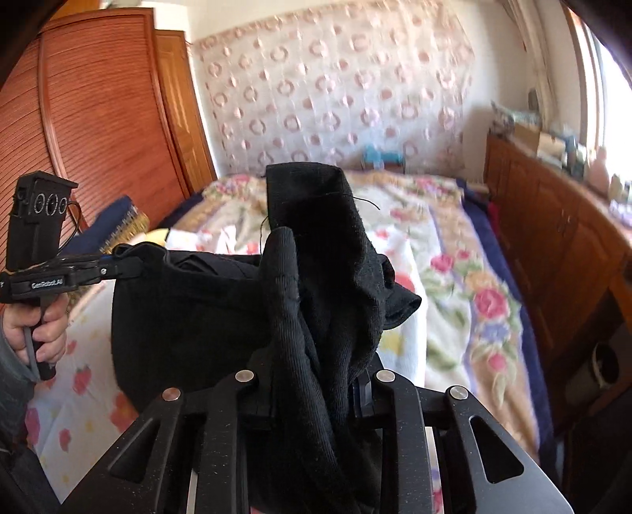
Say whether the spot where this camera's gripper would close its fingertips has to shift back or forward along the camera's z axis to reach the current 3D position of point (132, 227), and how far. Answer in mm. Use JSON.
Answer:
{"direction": "forward", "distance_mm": 307}

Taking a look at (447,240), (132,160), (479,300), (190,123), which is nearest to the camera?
(479,300)

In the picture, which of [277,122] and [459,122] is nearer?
[459,122]

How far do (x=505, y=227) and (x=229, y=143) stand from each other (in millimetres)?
2199

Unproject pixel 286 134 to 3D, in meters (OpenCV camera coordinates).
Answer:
(-0.231, -1.083, 1.729)

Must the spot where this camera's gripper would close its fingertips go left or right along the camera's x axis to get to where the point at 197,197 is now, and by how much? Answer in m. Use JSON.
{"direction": "left", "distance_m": 0.670}

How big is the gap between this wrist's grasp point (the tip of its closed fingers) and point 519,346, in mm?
557

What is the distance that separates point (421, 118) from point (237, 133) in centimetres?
147.1

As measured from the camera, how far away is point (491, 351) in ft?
1.378

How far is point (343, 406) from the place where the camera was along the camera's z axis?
7.1 cm

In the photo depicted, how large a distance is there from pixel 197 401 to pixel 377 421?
5.8 centimetres

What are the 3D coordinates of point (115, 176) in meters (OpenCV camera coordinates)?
(-0.954, -0.451, 0.820)

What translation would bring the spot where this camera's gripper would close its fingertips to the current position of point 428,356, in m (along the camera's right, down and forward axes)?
(0.236, 0.141, 0.329)

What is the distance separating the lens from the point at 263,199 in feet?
3.806

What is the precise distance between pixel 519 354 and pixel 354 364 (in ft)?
1.841

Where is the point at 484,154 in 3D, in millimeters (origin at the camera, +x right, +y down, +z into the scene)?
(1289, -889, 1398)

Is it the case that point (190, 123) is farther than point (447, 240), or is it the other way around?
point (190, 123)

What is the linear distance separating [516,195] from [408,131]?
902mm

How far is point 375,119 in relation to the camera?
1.507m

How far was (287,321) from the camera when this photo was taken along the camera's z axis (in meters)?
0.080

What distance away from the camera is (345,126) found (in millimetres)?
1601

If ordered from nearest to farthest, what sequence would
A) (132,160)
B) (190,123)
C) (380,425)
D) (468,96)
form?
(380,425), (132,160), (468,96), (190,123)

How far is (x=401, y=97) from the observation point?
4.384 feet

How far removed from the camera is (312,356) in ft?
0.262

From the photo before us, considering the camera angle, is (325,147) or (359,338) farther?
(325,147)

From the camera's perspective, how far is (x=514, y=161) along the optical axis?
0.930 meters

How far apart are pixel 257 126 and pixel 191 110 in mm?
628
